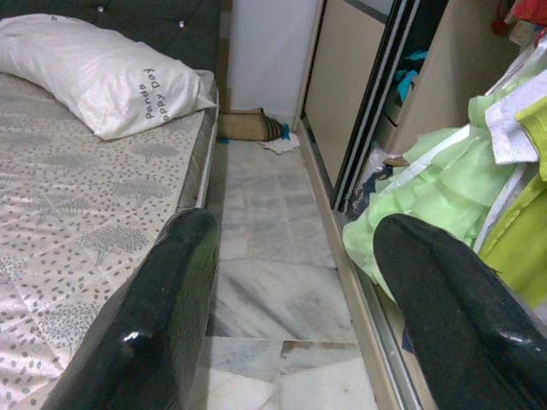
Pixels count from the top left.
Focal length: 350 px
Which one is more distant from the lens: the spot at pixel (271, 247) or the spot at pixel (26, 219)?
spot at pixel (271, 247)
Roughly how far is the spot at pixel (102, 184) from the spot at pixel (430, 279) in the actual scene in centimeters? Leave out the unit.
72.3
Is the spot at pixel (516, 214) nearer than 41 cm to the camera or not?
No
